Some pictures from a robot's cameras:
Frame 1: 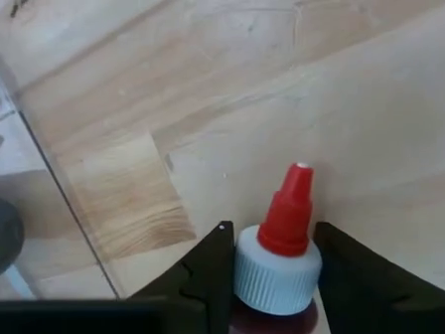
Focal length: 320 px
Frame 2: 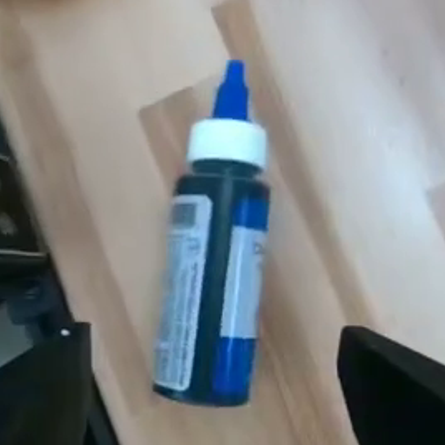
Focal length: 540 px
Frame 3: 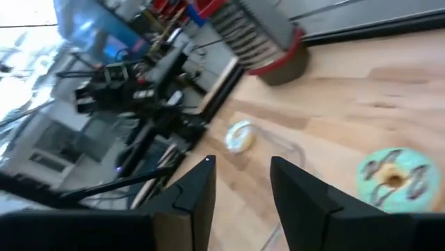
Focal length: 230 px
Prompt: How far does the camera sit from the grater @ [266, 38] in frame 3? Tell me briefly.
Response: Depth: 47.6 cm.

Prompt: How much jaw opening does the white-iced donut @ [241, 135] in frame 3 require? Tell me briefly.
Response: 7.6 cm or so.

